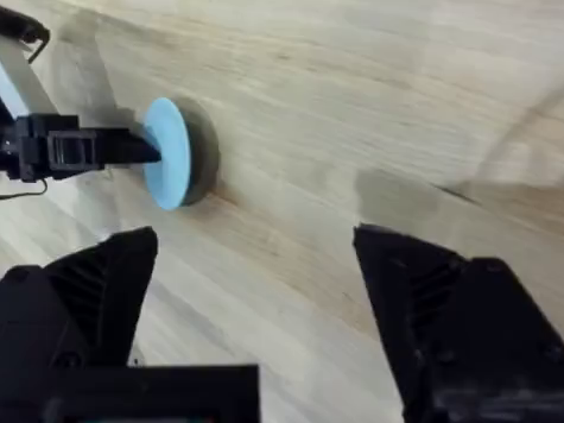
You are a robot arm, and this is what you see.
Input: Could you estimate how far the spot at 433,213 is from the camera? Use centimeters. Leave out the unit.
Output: 32.0
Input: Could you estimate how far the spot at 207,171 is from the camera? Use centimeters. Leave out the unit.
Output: 43.7
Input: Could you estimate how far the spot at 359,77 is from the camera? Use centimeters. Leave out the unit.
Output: 33.4
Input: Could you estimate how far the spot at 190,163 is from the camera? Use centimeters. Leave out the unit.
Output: 41.6
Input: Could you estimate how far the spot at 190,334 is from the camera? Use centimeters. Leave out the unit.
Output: 49.2
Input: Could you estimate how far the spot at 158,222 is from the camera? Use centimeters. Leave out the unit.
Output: 49.3
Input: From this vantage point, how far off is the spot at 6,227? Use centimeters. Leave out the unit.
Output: 72.2
